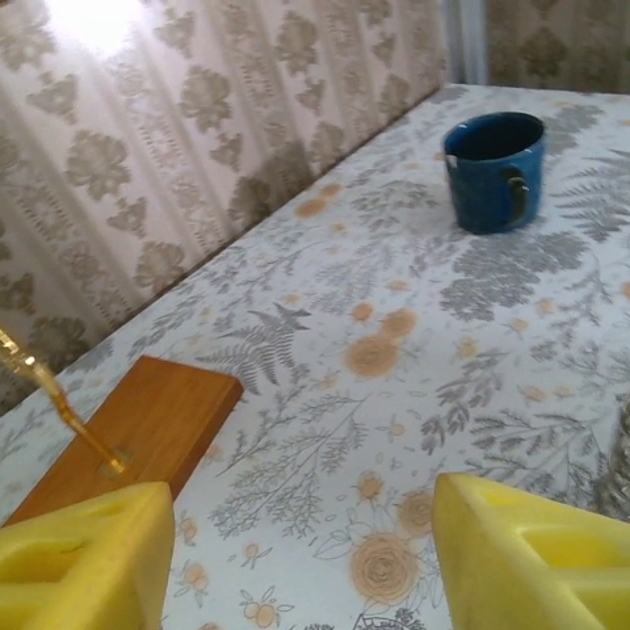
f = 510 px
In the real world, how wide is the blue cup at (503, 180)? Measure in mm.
Approx. 80 mm

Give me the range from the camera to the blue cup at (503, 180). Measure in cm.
Approx. 44.4 cm

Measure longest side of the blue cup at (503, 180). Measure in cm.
Approx. 11.6 cm

